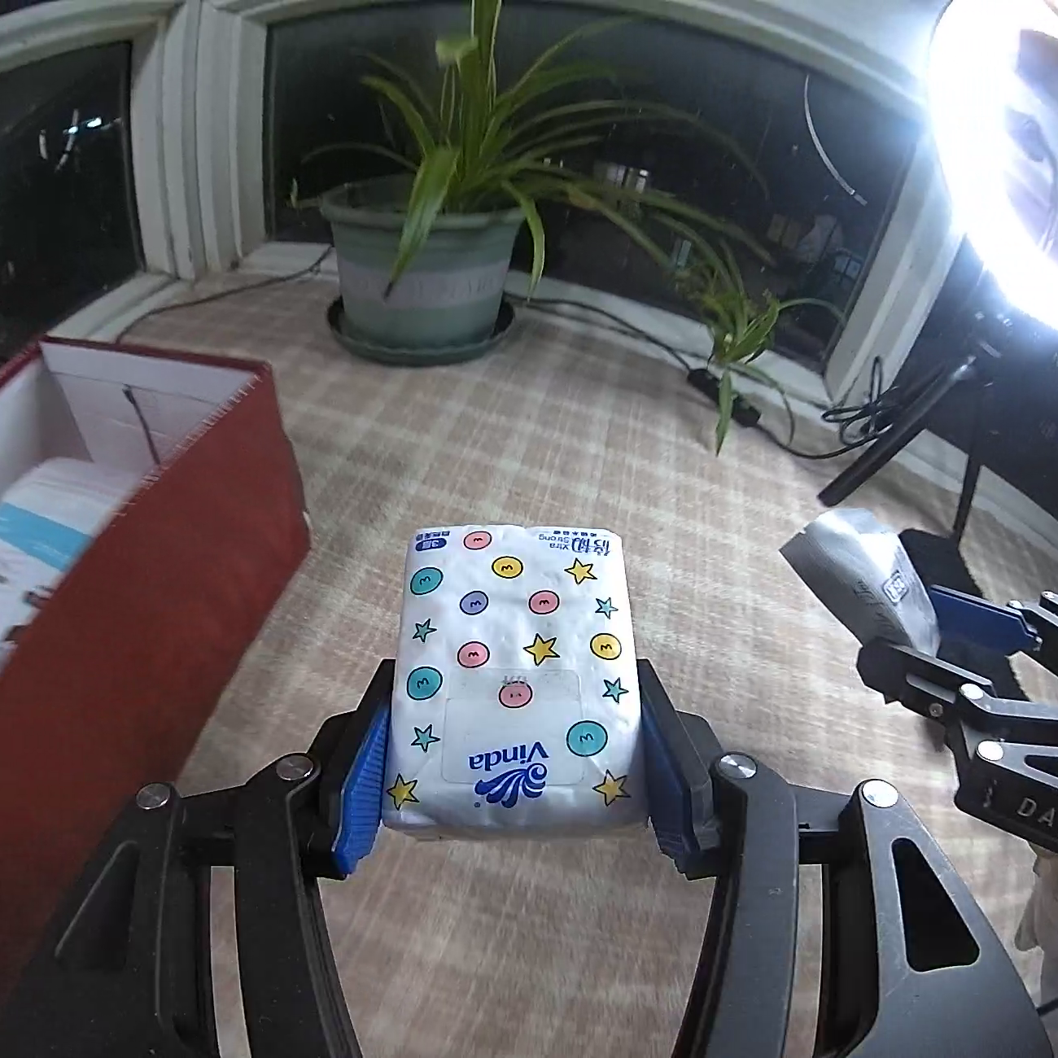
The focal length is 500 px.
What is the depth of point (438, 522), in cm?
25.1
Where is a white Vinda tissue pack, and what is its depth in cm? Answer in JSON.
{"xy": [518, 675], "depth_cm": 9.8}
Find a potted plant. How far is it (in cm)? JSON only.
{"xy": [424, 277], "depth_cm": 29.0}
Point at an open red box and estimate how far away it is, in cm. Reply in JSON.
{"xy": [119, 602], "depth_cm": 10.7}
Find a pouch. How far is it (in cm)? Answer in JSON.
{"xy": [863, 582], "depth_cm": 13.8}
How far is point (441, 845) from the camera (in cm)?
15.4
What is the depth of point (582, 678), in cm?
9.8
